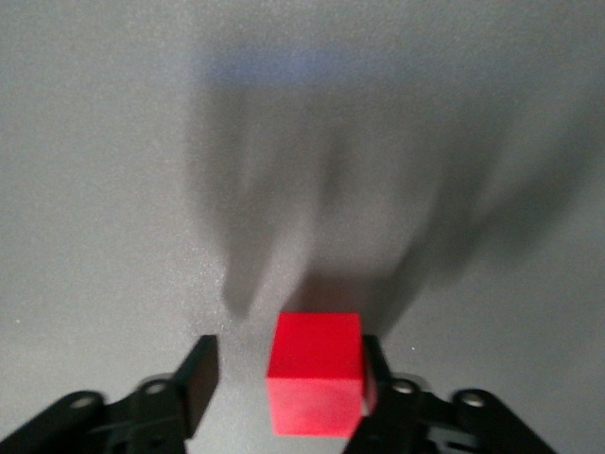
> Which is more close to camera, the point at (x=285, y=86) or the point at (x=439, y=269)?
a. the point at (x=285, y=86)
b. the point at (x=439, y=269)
a. the point at (x=285, y=86)
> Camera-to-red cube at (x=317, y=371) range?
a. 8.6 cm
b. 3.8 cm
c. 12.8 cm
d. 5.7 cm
c. 12.8 cm
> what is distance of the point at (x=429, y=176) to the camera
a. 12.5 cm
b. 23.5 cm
a. 12.5 cm
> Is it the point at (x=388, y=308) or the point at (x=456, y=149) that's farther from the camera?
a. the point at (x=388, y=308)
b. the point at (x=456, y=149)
a. the point at (x=388, y=308)
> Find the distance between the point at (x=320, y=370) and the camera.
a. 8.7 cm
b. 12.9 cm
b. 12.9 cm
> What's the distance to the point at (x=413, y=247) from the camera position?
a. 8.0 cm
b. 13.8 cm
b. 13.8 cm
